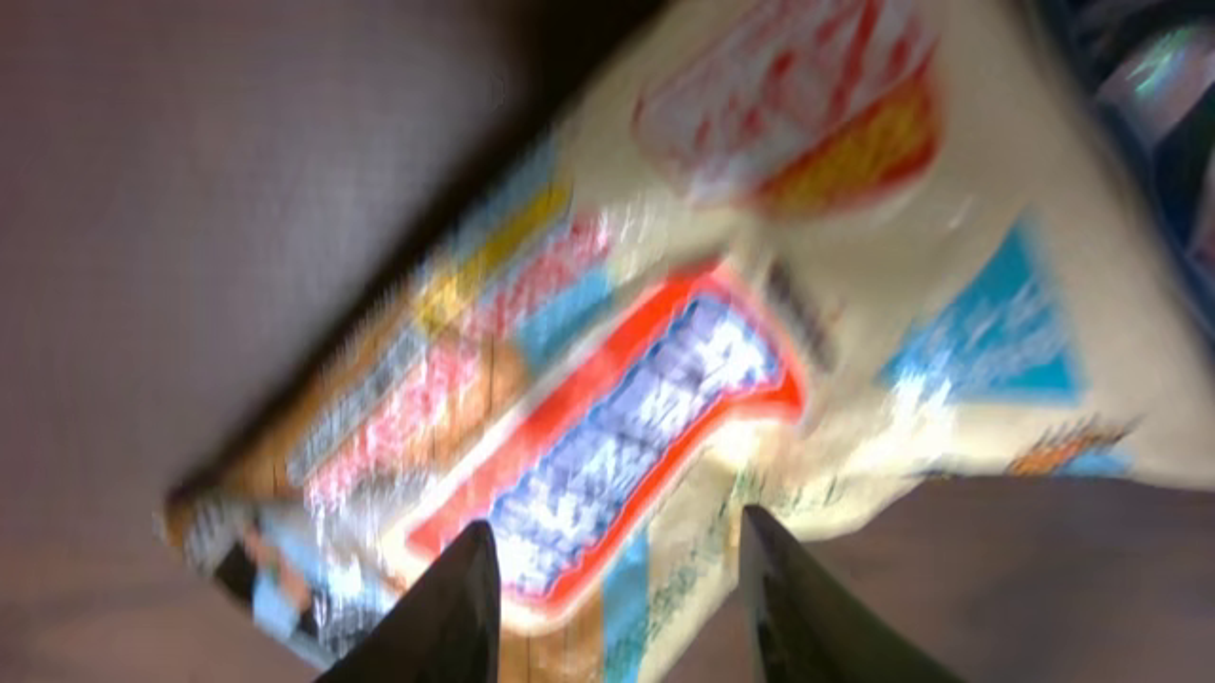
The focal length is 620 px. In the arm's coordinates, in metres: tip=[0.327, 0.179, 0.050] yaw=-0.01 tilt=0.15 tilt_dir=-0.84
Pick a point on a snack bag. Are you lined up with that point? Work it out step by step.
Snack bag: pixel (597, 386)
Where the gripper would land: (586, 434)
Offset right in the picture ≈ 0.002 m
Offset up in the picture ≈ 0.010 m
Picture right, in the arm's axes = (cos(yaw), sin(yaw)) = (cos(-0.01), sin(-0.01)) = (1.000, -0.010)
Picture up, in the arm's axes = (-sin(yaw), cos(yaw)) = (0.010, 1.000)
Move = offset right * picture right + offset up * picture up = 0.002 * (1.000, -0.010) + 0.010 * (0.010, 1.000) = (0.002, 0.010) m
New position = tip + move = (0.327, 0.179) + (0.002, 0.010) = (0.329, 0.189) m
Length of the move = sqrt(0.002^2 + 0.010^2) = 0.010 m
Lined up (within 0.02 m)? 0.010 < 0.02, so yes
